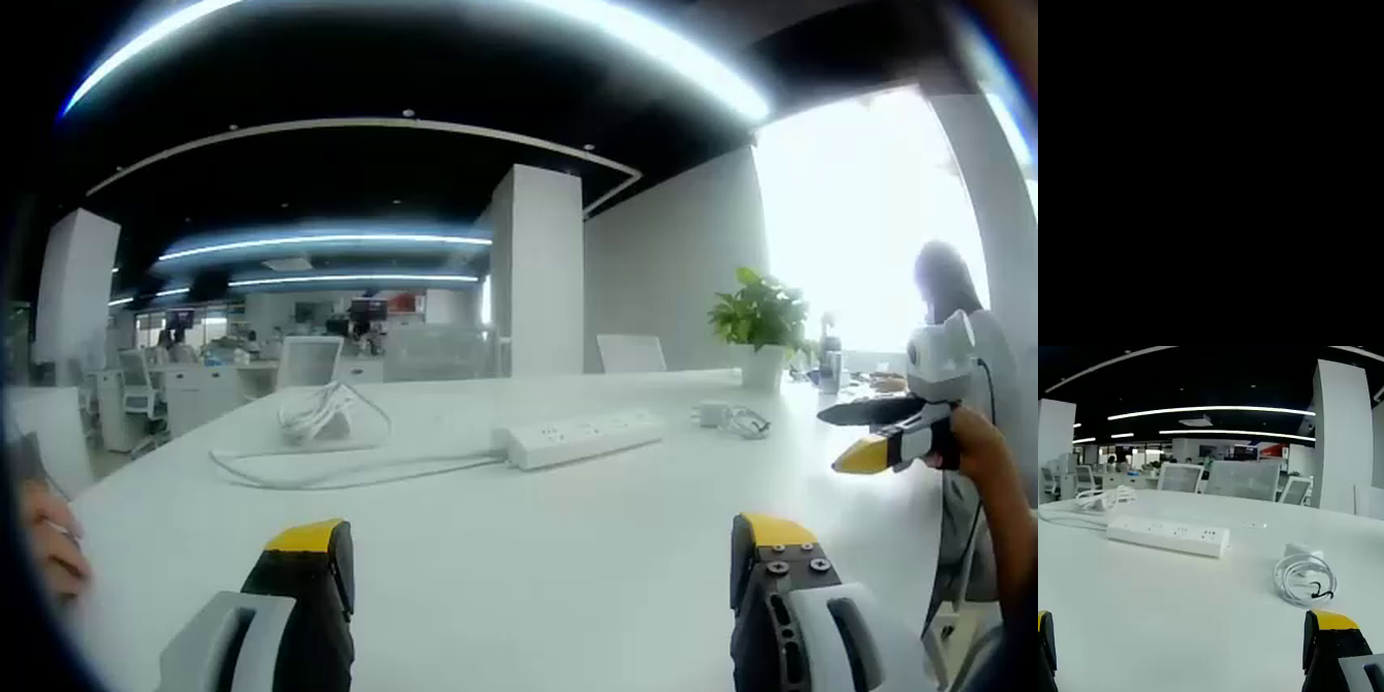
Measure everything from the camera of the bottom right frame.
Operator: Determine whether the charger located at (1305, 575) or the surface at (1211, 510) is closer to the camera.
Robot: The charger located at (1305, 575)
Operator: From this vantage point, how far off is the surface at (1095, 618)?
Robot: 16.0 cm
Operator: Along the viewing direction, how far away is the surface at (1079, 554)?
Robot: 28.4 cm
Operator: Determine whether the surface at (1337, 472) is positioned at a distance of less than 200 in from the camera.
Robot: Yes
